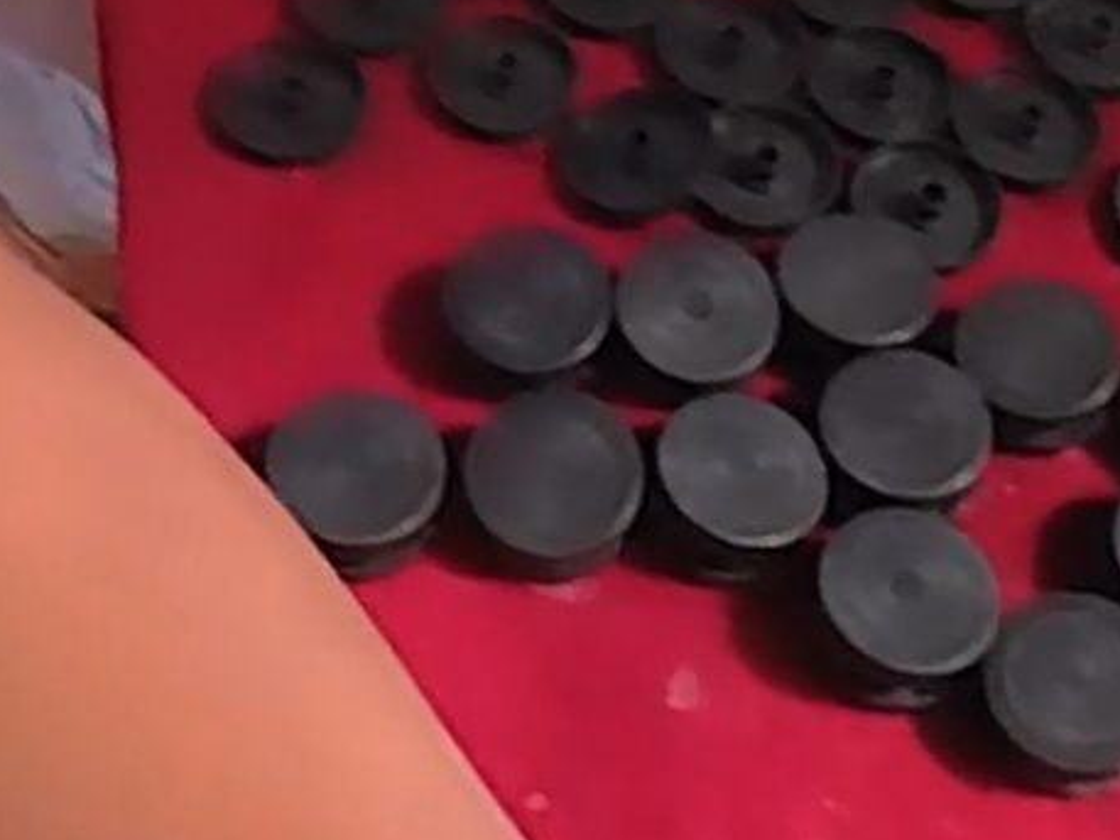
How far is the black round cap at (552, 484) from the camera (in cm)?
36.7
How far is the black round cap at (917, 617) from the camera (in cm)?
35.7
